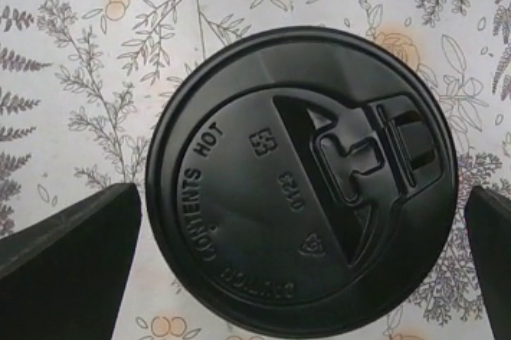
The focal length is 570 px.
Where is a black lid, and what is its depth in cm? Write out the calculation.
Pixel: (301, 169)
Endpoints: (147, 182), (457, 182)
Span in pixels = 457 - 147 = 310 px
Actual span: about 8.4 cm
Depth = focal length * actual span / span in pixels = 570 * 8.4 / 310 = 15.4 cm
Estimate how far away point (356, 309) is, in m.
0.153
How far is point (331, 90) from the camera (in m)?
0.151
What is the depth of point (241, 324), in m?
0.155
